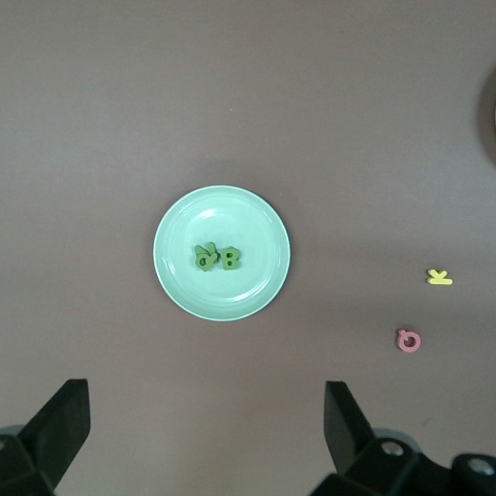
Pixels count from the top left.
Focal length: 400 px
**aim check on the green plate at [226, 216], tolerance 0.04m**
nope

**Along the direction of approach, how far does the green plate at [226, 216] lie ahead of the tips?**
44.2cm

